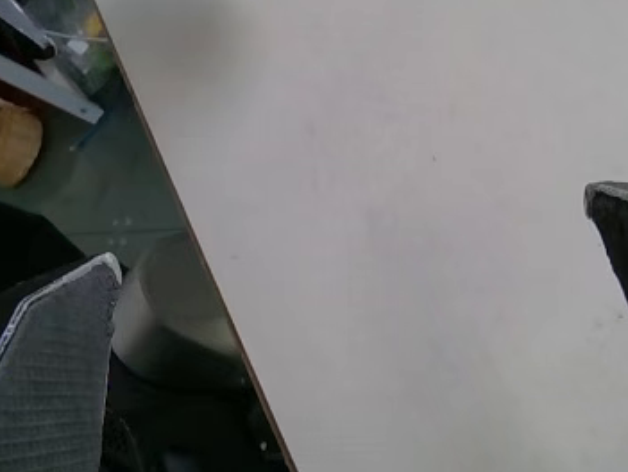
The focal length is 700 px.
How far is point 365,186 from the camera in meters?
0.213

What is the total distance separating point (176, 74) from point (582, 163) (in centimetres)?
16.8

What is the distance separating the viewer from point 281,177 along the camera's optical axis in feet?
0.764

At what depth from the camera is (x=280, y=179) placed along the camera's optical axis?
0.765 feet

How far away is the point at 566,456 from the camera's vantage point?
156mm

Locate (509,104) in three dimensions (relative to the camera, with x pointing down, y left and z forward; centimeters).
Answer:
(-3.7, -5.5, 19.8)

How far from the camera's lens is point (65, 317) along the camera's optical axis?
0.086 m

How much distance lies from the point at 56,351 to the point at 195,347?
272mm

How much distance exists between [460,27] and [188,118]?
0.110m

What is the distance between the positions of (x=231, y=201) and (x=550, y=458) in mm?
132

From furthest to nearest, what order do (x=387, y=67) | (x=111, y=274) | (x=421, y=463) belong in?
(x=387, y=67), (x=421, y=463), (x=111, y=274)

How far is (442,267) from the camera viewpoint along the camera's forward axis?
0.189 m

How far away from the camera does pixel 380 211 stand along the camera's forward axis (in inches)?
8.14

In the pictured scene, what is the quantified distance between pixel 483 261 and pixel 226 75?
0.432 feet

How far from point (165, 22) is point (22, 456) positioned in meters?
0.256

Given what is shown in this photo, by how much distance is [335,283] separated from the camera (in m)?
0.206

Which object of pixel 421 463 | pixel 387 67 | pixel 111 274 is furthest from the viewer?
pixel 387 67

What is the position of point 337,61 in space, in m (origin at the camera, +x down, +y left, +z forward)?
(-0.060, -0.008, 0.238)

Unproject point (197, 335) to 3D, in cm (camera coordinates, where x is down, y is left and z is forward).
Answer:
(4.8, 5.7, 34.4)

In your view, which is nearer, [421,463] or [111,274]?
[111,274]

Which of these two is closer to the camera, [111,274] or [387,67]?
[111,274]

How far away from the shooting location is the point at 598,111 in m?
0.184
